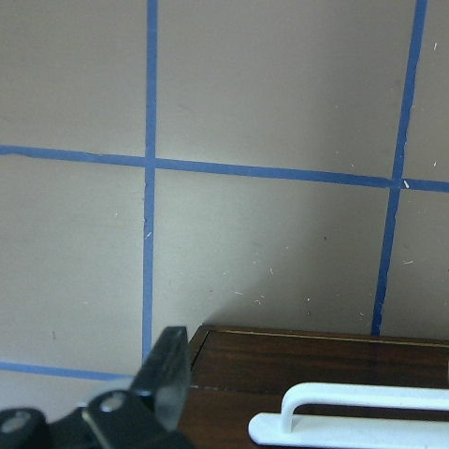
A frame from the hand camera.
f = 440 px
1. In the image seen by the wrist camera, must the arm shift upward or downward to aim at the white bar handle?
down
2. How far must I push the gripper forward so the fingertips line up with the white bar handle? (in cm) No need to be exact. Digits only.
11
